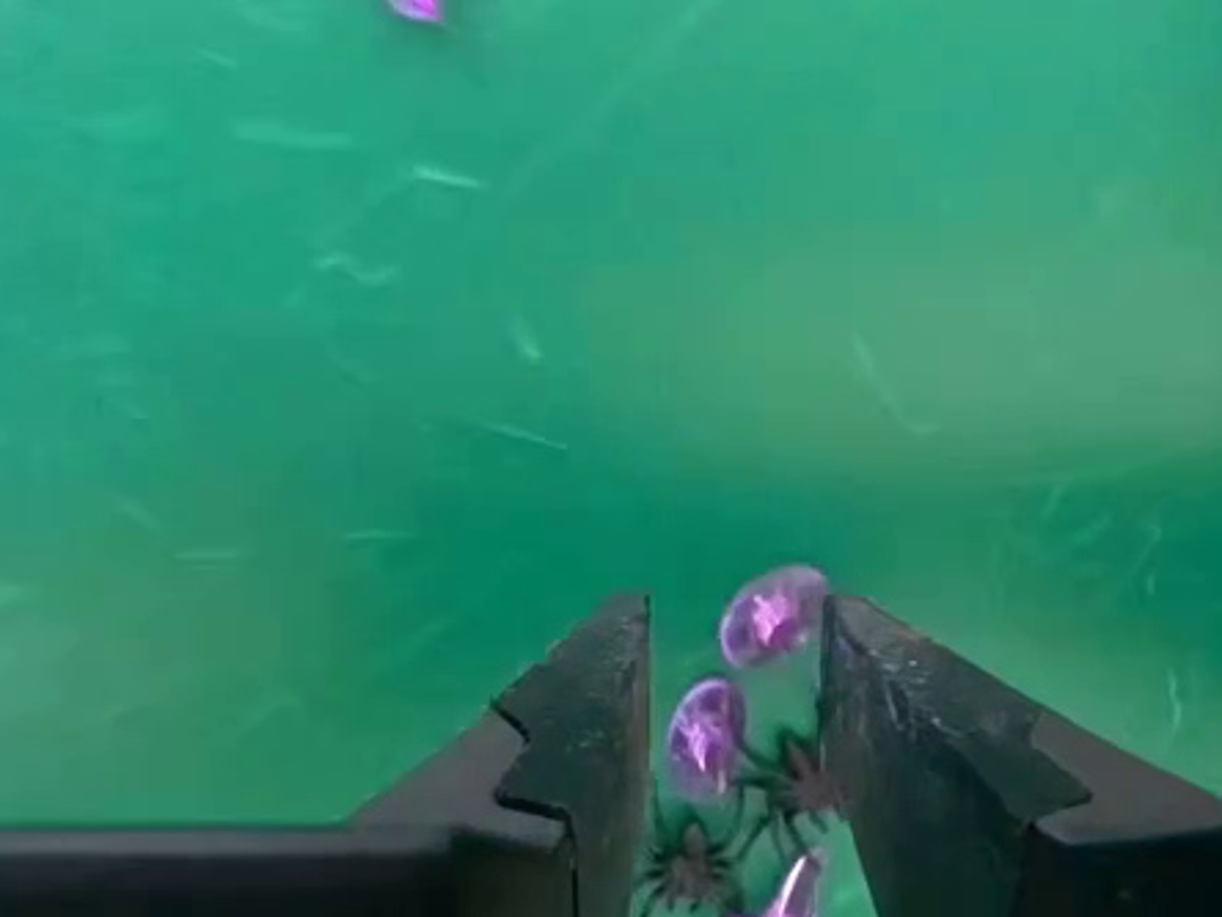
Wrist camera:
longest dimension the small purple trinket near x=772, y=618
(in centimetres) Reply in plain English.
I make the small purple trinket near x=772, y=618 about 2.3 cm.

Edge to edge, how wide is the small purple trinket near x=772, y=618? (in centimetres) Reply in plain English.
I'd estimate 1.6 cm.

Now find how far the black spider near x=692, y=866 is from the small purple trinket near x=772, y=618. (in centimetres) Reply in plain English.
It comes to 5.2 cm.

